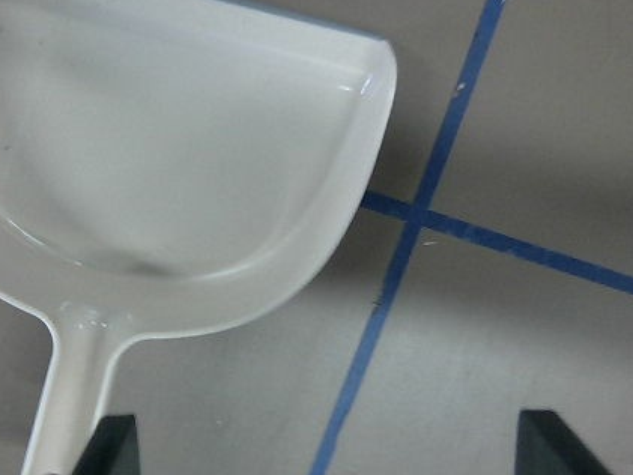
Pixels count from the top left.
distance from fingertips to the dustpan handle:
20.0 cm
